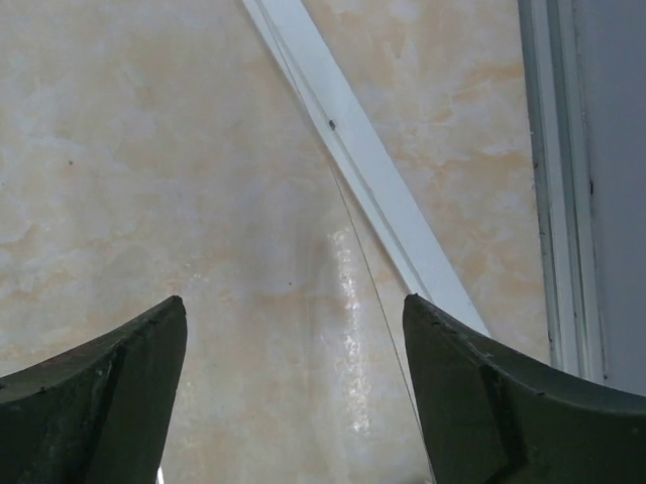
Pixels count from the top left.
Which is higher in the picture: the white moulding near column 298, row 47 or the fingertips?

The white moulding near column 298, row 47.

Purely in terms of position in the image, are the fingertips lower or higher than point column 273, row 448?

Higher.

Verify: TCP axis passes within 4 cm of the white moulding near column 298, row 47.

Yes.

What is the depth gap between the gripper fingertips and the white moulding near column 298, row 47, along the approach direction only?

13.3 cm.

